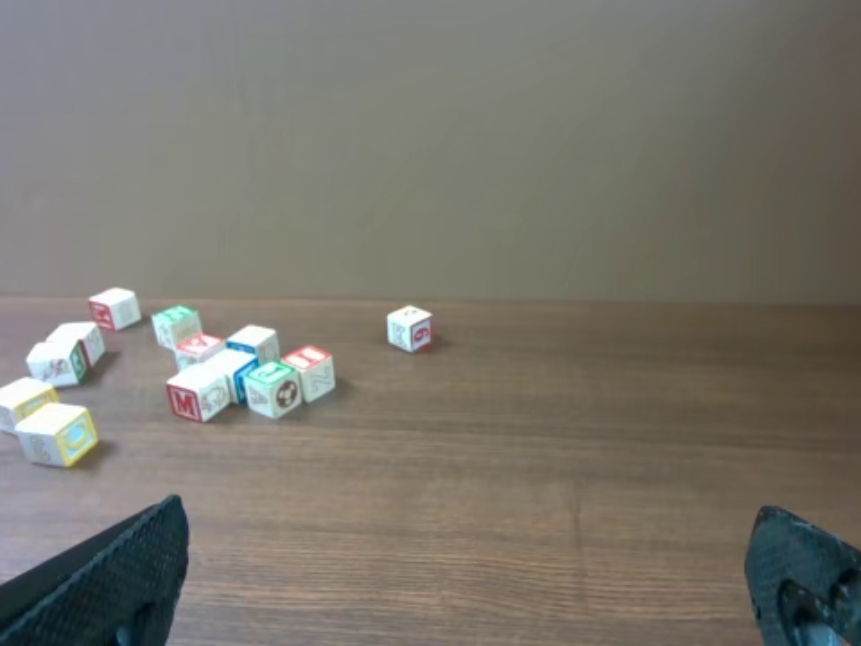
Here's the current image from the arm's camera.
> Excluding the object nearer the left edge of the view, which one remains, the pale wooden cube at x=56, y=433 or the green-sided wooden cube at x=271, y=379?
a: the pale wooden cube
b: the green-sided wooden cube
b
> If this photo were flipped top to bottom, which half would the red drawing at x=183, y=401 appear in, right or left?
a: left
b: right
a
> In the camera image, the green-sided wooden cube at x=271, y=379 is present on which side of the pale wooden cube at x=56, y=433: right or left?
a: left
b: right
b
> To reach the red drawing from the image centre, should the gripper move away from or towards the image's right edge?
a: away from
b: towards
a
